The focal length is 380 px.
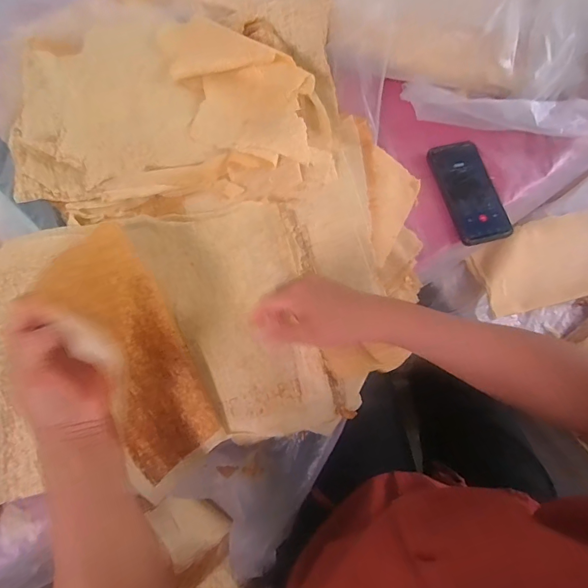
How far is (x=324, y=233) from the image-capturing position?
20.42 inches

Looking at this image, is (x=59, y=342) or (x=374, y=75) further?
(x=374, y=75)

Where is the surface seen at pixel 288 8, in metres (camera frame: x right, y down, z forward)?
(-0.008, -0.449, 0.599)

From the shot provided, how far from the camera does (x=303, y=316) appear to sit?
14.49 inches

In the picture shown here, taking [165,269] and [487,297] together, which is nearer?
[165,269]

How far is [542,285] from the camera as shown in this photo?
0.64 meters

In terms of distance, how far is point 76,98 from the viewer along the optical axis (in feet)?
1.80

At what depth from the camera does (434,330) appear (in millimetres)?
358

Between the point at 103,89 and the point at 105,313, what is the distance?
0.36 m

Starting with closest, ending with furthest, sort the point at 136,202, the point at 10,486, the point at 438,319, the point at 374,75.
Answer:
1. the point at 438,319
2. the point at 10,486
3. the point at 136,202
4. the point at 374,75

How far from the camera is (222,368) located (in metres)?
0.45

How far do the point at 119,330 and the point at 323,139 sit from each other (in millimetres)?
397

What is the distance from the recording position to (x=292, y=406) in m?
0.44

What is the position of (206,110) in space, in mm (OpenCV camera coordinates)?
(-127, -265, 553)

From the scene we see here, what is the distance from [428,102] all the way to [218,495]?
64.2 centimetres

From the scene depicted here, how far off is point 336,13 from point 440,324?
1.714ft

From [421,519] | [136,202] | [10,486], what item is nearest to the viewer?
[421,519]

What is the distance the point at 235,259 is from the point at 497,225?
1.215ft

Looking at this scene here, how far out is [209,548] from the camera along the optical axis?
2.083 feet

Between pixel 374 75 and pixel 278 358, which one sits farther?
pixel 374 75

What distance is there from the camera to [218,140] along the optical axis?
1.750 ft

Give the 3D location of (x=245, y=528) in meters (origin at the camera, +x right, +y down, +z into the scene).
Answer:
(-0.060, 0.290, 0.476)

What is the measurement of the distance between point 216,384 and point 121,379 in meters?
0.12
